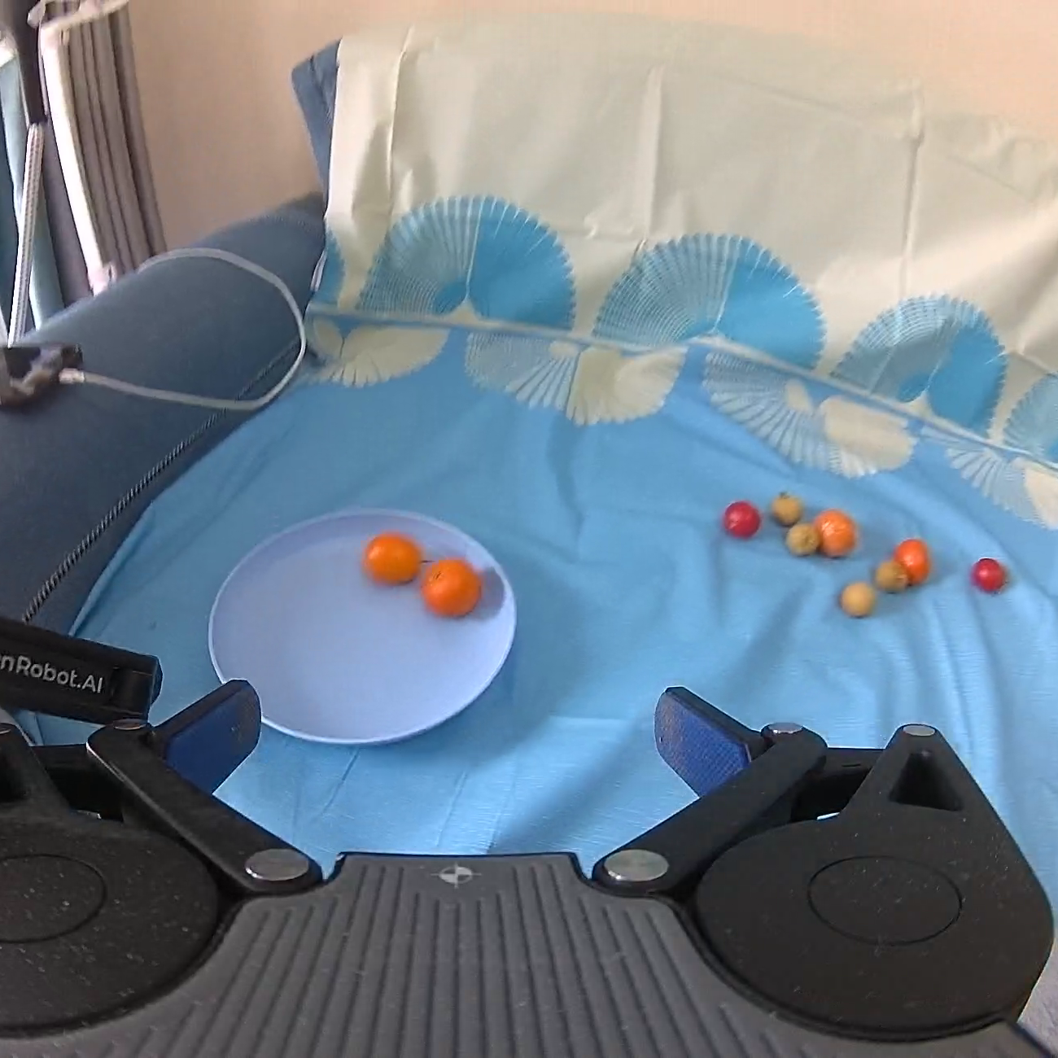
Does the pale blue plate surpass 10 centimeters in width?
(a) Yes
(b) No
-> a
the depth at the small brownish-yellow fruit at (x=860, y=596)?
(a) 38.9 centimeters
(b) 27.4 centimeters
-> a
